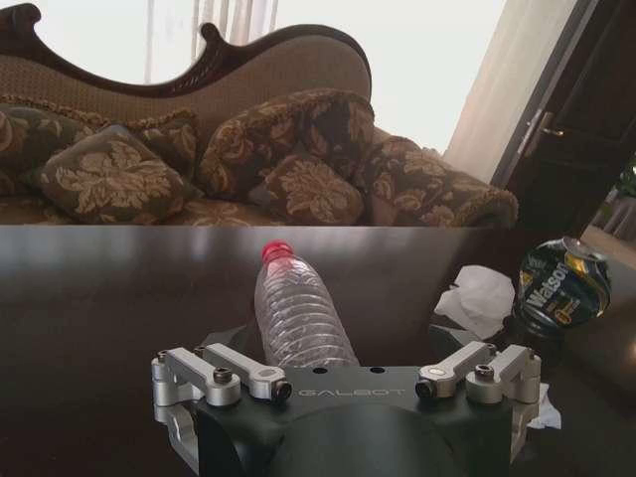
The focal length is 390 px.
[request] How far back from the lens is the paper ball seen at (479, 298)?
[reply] 43 cm
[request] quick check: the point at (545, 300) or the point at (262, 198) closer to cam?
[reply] the point at (545, 300)
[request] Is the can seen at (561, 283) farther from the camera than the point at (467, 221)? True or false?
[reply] false
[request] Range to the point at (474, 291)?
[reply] 44 cm
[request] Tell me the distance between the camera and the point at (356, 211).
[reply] 148 cm
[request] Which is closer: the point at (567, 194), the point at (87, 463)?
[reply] the point at (87, 463)
